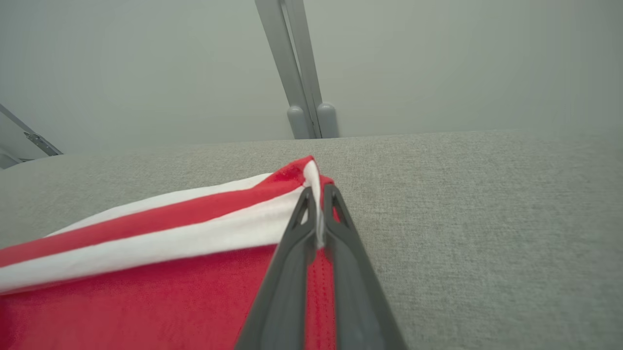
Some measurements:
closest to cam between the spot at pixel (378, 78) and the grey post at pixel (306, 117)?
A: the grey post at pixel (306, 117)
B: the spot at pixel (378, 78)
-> B: the spot at pixel (378, 78)
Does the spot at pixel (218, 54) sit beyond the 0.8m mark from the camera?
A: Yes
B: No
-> B: No
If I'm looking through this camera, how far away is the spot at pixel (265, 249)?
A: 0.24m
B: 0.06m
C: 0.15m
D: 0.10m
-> C: 0.15m
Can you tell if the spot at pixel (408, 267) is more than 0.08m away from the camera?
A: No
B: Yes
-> B: Yes
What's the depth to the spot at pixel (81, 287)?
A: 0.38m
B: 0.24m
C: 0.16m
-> C: 0.16m
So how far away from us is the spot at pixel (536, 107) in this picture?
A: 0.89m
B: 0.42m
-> B: 0.42m
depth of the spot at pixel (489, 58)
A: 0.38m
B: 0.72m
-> A: 0.38m
